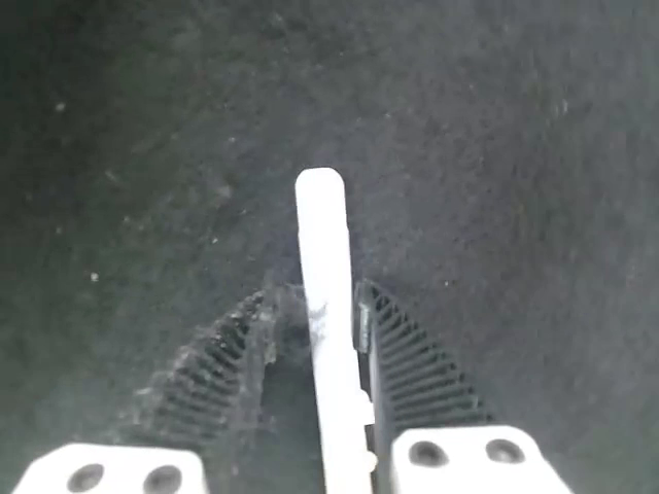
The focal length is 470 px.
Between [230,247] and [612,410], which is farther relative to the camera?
[612,410]

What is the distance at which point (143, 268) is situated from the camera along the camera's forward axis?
0.124 meters

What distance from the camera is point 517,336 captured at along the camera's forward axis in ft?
0.513

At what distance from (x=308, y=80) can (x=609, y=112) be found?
10.0 cm

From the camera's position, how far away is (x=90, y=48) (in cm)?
11.4

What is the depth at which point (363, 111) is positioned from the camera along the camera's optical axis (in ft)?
0.437

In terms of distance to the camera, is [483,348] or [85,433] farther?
[483,348]

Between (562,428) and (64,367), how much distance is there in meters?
0.162

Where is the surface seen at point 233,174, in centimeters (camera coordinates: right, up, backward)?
(-2.4, 1.8, -12.6)

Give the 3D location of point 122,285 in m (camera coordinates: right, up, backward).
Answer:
(-0.053, -0.012, -0.123)

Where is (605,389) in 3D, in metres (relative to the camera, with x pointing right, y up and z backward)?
(0.102, -0.053, -0.169)

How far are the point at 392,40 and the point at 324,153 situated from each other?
37mm

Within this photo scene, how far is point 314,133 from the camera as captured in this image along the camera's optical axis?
0.130 metres

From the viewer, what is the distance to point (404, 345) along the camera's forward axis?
0.343 feet

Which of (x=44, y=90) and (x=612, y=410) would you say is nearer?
(x=44, y=90)

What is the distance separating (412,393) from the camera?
92 millimetres

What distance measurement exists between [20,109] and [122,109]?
2.3 cm

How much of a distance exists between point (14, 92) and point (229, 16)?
55mm

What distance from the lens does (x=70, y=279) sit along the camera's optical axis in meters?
0.120

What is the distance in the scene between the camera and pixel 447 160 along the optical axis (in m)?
0.141

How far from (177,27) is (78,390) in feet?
0.320
